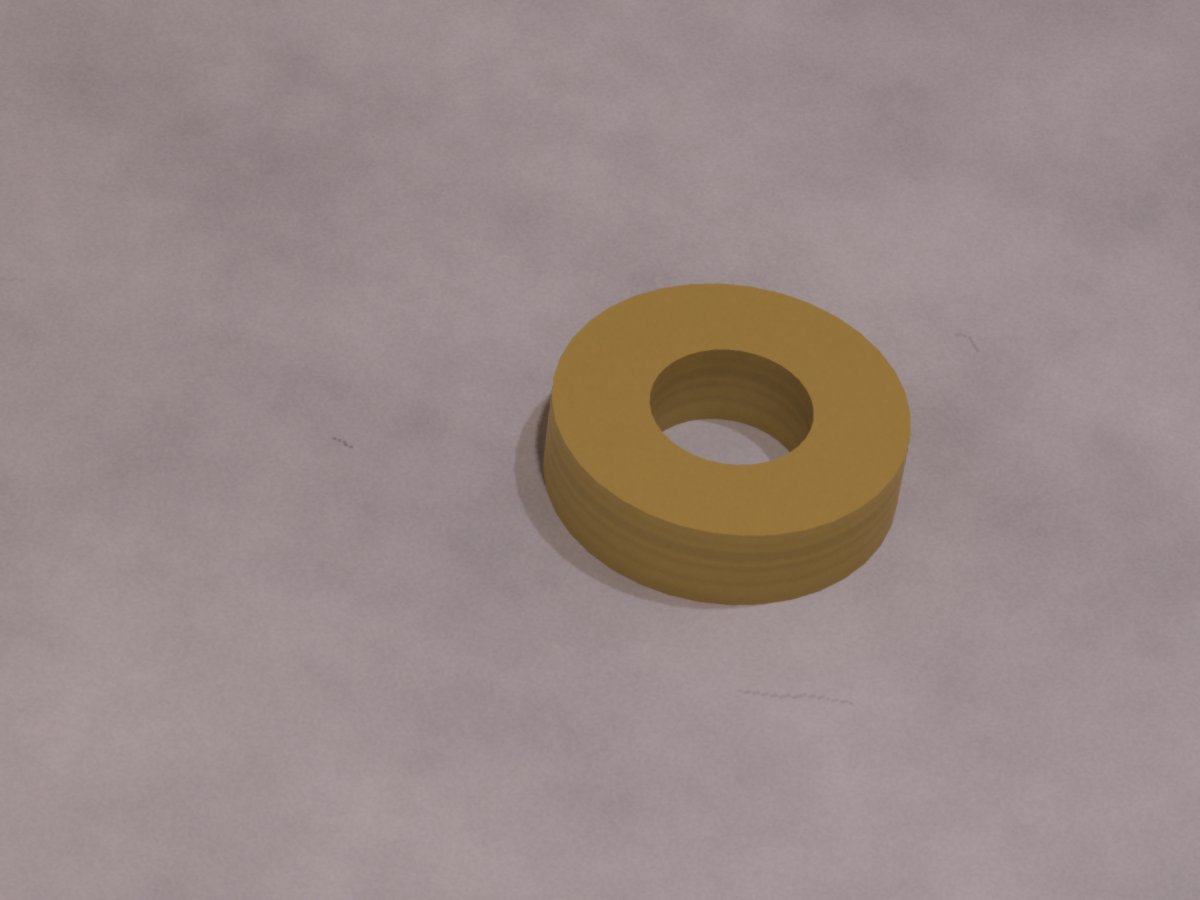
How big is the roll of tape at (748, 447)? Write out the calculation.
Physical size ~ 6.9 cm
Edge pixels: (548, 421), (903, 467)
Size in pixels = sqrt((903 - 548)**2 + (467 - 421)**2) = 358 px
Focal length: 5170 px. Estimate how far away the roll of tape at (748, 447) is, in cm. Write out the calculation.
Depth = focal length * physical size / size in pixels = 5170 * 6.9 / 358 = 99.6 cm
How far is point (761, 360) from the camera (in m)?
1.012
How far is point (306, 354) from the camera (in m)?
1.026
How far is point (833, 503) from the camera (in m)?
0.984
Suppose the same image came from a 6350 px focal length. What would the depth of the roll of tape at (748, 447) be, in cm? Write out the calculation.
Depth = focal length * physical size / size in pixels = 6350 * 6.9 / 358 = 122.4 cm
